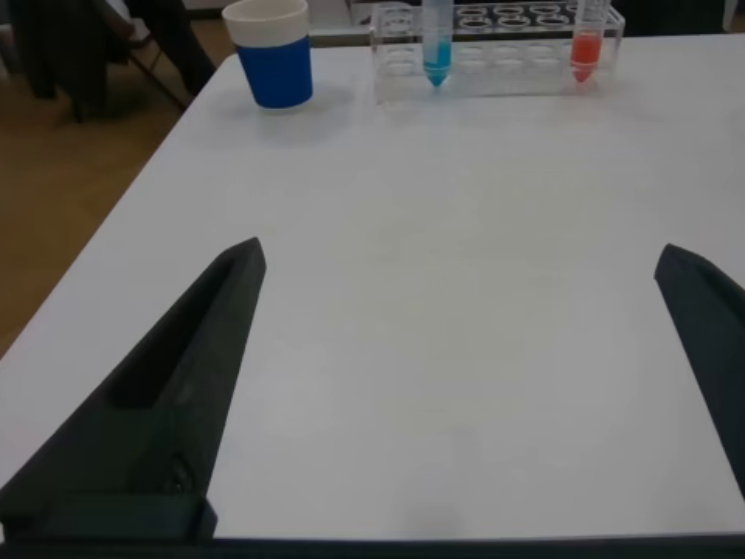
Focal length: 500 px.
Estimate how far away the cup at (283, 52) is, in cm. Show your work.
True span ≈ 6.3 cm
Opposite edges: (239, 55), (308, 51)
Apparent span = sqrt((308 - 239)^2 + (55 - 51)^2) = 69 px
Depth = focal length * true span / apparent span = 500 * 6.3 / 69 = 45.7 cm
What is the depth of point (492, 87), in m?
0.514
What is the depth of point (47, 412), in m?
0.260
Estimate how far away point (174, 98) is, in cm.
213.7
